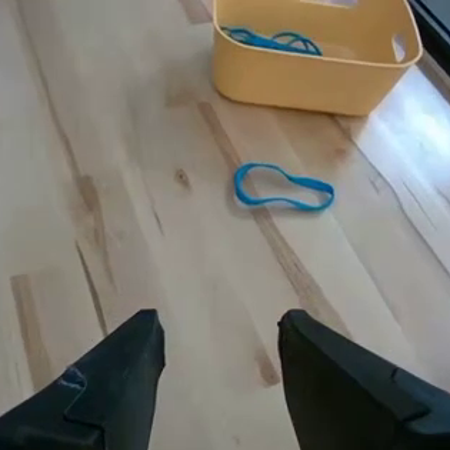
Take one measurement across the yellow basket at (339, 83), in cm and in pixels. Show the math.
Real span ~ 15.0 cm
Opposite edges: (215, 57), (419, 57)
Span in the image = 419 - 215 = 204 px
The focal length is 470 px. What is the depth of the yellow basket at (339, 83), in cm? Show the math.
Depth = focal length * real span / span in the image = 470 * 15.0 / 204 = 34.6 cm
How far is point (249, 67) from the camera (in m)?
0.335
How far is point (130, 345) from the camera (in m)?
0.084
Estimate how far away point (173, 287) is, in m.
0.288
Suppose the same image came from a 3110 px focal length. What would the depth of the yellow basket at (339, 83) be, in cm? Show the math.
Depth = focal length * real span / span in the image = 3110 * 15.0 / 204 = 228.7 cm
